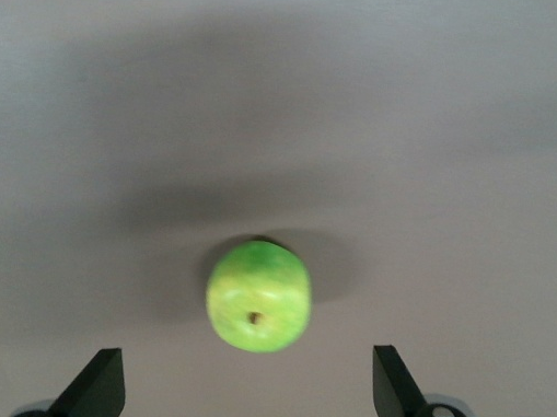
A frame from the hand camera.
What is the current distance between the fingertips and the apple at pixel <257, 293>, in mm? 135
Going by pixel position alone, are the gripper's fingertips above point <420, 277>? no
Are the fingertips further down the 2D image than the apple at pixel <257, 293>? yes
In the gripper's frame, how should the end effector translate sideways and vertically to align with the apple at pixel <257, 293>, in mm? 1 to the left, then 22 down
